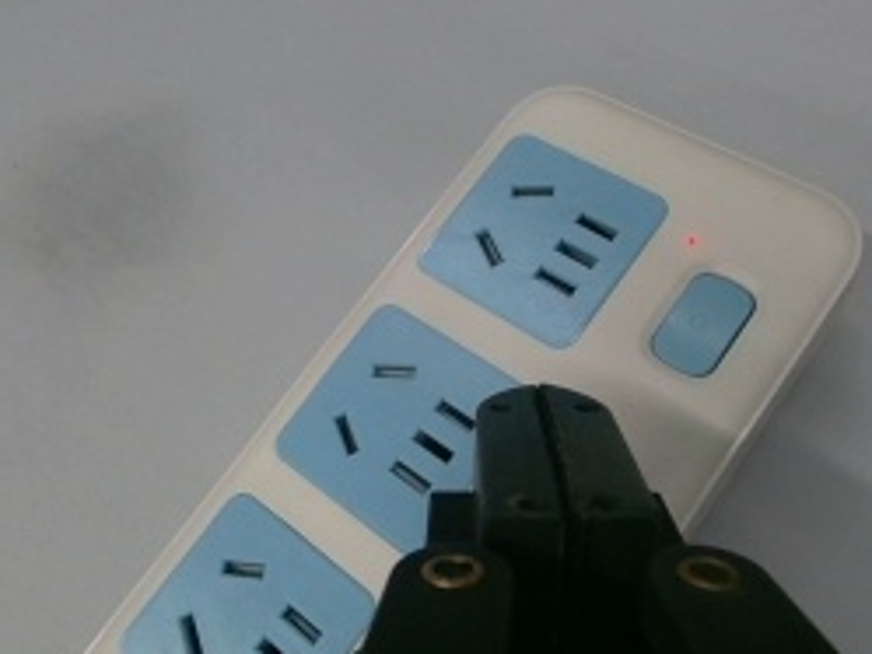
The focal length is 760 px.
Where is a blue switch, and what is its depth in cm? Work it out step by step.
Position in the image: (705, 323)
Edge pixels: (674, 366), (734, 280)
Apparent span = √((734 - 674)² + (366 - 280)²) = 105 px
Physical span ≈ 1.8 cm
Distance from the camera = focal length · physical span / apparent span = 760 · 1.8 / 105 = 13.0 cm
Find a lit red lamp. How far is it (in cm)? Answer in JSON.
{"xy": [691, 243], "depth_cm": 13.0}
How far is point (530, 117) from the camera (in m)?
0.146
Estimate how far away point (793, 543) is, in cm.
13.6
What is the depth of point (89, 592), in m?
0.163
